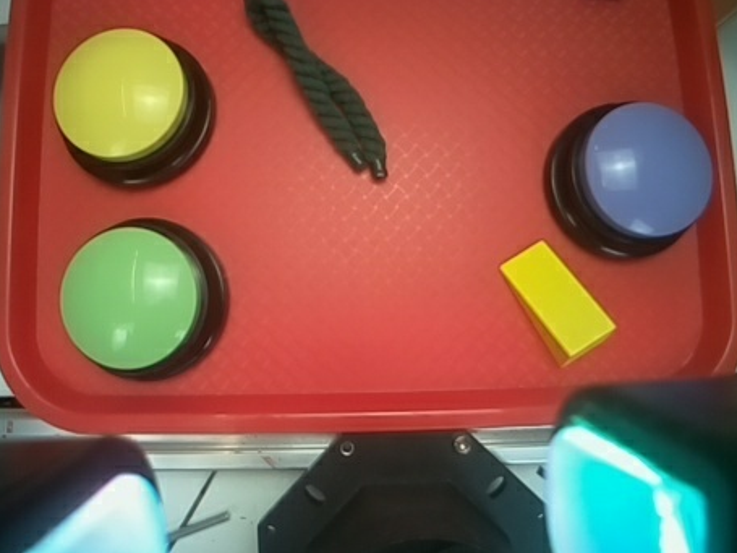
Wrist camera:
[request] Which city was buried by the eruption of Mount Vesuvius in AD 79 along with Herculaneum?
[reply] Pompeii was buried by the eruption along with Herculaneum.
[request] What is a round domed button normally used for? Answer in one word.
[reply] Pressing
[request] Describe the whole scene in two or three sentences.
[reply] A red tray with a textured surface holds three round domed objects on black bases, coloured yellow, green and blue. A dark green rope lies near the top and a yellow block sits at the lower right. Blurry dark shapes with bright cyan or pale blue areas show in the bottom corners, with a black bracket between them.
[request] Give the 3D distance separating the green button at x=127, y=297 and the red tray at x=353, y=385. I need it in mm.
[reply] 125 mm
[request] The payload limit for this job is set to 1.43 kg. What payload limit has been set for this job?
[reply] 1.43 kg
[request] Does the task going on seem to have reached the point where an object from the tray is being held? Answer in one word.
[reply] No
